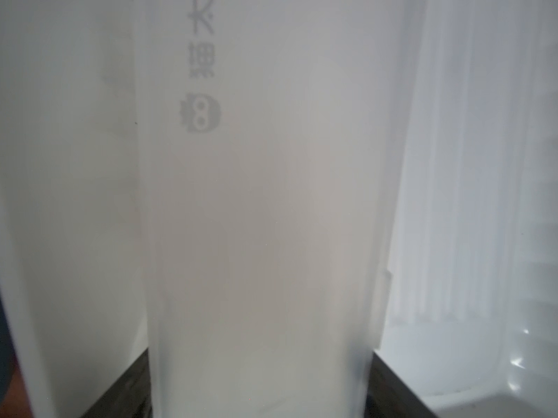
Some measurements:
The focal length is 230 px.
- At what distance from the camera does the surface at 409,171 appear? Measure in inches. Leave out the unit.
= 5.3
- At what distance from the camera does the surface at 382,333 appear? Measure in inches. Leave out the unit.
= 5.7
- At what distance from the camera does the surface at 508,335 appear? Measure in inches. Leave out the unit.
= 6.1
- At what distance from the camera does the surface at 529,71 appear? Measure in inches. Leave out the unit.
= 5.2
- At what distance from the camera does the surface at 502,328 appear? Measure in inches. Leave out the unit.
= 6.1
